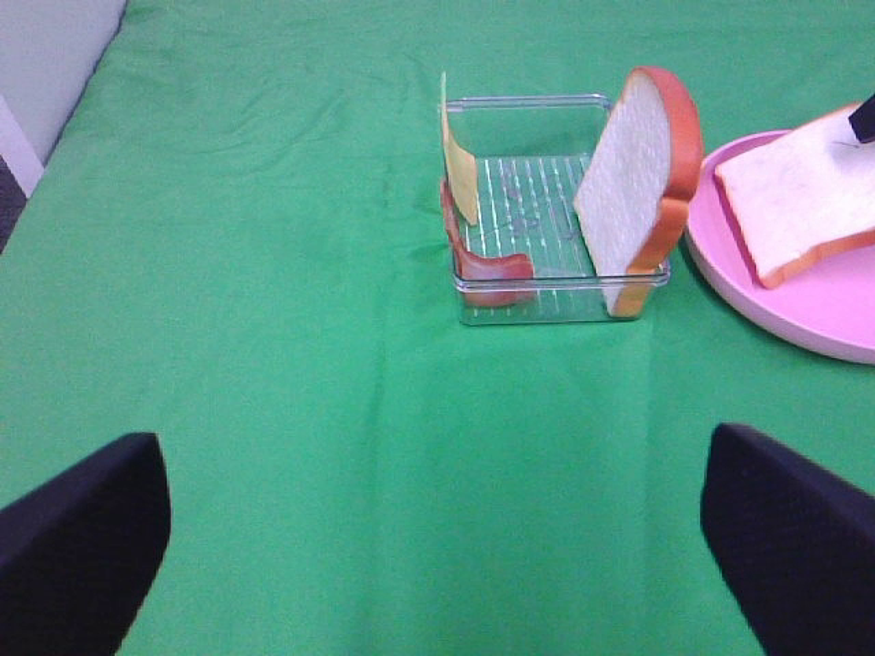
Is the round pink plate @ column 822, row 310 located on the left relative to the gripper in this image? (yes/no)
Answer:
No.
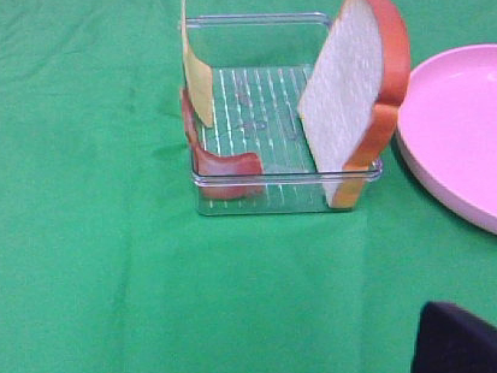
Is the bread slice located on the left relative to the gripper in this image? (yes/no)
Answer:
No.
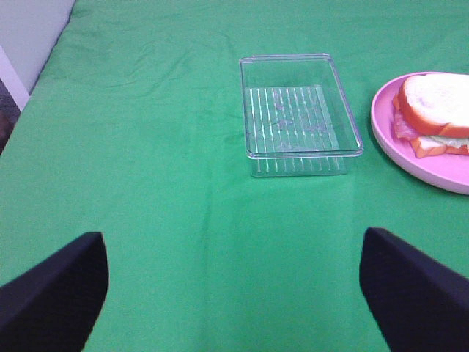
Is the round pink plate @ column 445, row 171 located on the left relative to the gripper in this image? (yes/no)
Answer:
No.
